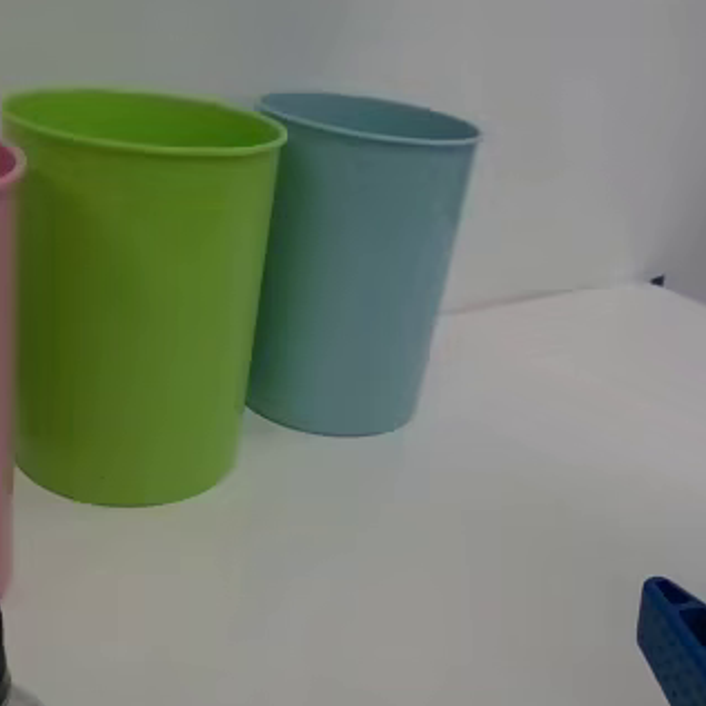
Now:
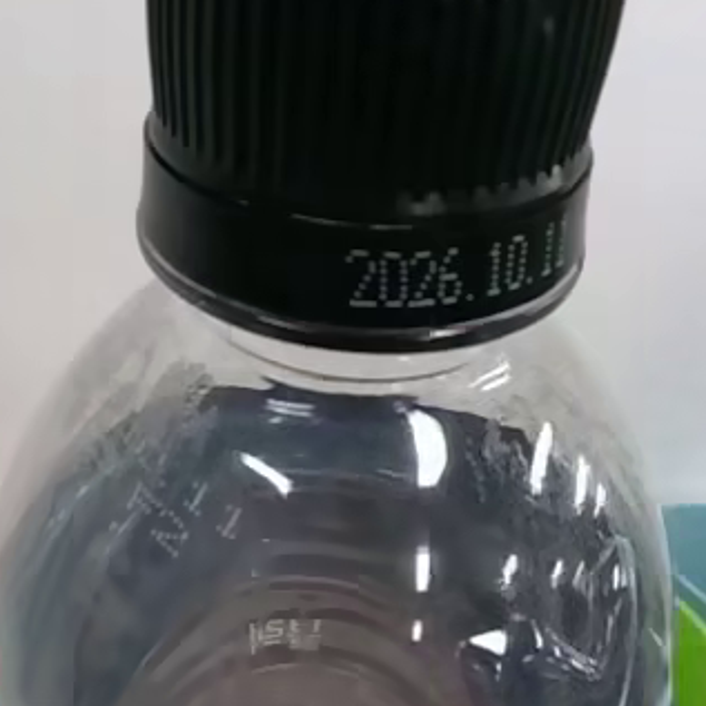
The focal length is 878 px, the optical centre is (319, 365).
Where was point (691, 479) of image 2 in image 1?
[310, 69]
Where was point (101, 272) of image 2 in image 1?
out of view
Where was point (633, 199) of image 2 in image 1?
out of view
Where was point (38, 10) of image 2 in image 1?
out of view
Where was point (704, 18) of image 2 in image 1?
out of view
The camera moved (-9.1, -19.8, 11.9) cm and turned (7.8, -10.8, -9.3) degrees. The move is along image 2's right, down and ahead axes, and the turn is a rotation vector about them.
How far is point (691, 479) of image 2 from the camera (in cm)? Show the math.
Match in image 1: (310, 69)
Lens distortion: small
Without the rotation = (310, 69) rotated by (-7.8, 10.8, 9.3) degrees = (512, 208)
Disparity in y = 208 − 479 = -271 px
Pixels from centre = 208 − 365 = -157 px
Depth = (focal length × move down − pixels from centre × move ahead) ÷ disparity = (878 × (-19.8) − (-157) × 11.9) ÷ (-271) = (-17384.4 − (-1868.3)) ÷ (-271) = -15516.1 ÷ (-271) = 57.3 cm
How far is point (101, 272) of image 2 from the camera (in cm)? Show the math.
Match in image 1: out of view, so can't triangulate
Estimated depth ≈ 36.8 cm
